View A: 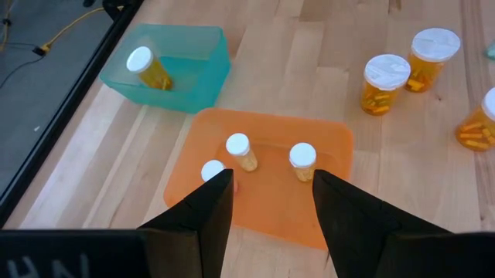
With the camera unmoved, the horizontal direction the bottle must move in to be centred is left.
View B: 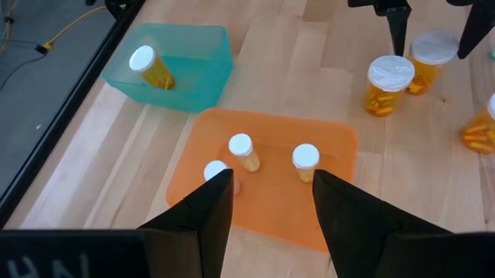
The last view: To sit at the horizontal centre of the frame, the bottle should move left.
